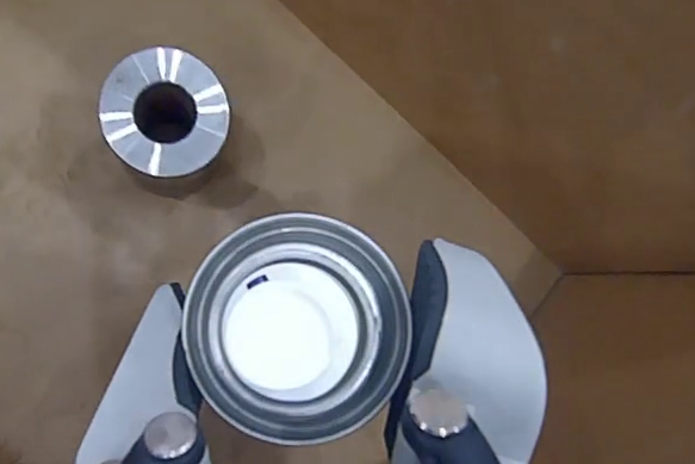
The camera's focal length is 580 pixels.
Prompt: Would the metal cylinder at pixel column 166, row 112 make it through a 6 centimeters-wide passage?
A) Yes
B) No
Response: A

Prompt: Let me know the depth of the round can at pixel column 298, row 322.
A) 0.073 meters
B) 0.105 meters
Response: B

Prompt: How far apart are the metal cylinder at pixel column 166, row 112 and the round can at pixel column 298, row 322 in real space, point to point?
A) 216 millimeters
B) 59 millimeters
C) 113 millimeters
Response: C

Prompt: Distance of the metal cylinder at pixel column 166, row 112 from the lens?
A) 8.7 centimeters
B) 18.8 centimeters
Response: B

